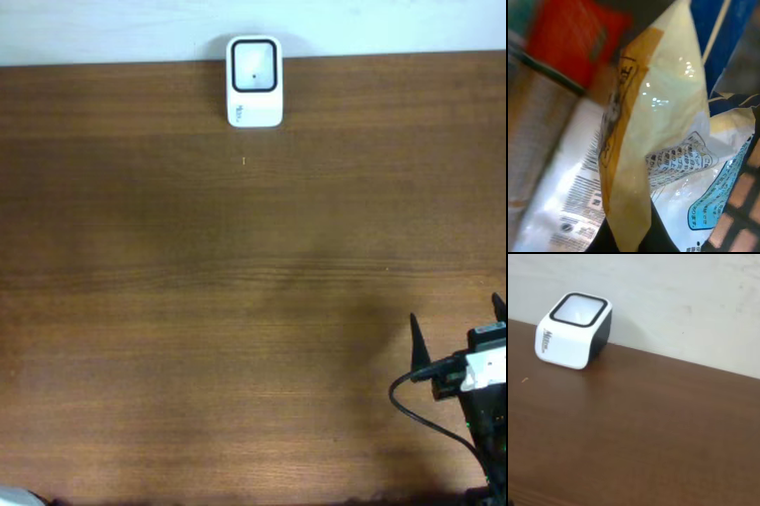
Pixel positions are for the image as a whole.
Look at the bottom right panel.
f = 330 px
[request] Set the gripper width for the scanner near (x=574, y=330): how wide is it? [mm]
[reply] 115
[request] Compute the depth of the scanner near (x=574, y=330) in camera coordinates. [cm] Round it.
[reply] 51
